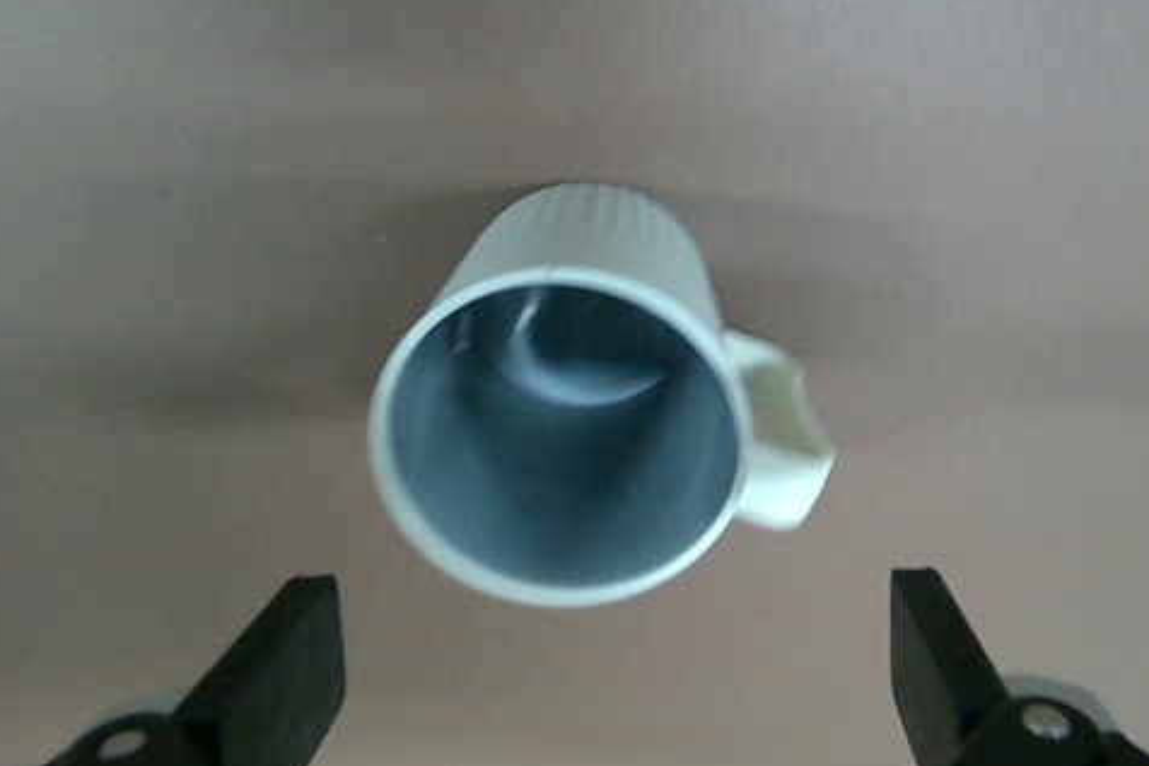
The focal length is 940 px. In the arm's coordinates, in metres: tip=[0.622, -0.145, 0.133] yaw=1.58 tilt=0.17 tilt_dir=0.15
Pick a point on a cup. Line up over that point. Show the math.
Cup: pixel (575, 424)
Where the gripper would land: (632, 331)
Error right in the image ≈ -0.016 m
Error up in the image ≈ -0.024 m
Image right, in the arm's axes = (cos(yaw), sin(yaw)) = (cos(1.58), sin(1.58)) = (-0.009, 1.000)
Image up, in the arm's axes = (-sin(yaw), cos(yaw)) = (-1.000, -0.009)
Move = error right × image right + error up × image up = -0.016 × (-0.009, 1.000) + (-0.024) × (-1.000, -0.009) = (0.024, -0.016) m
Target = tip + move = (0.622, -0.145) + (0.024, -0.016) = (0.646, -0.161) m
Distance to move = √(0.024² + (-0.016)²) = 0.029 m
Lined up to begin with (within 0.02 m)? 0.029 ≥ 0.02, so no
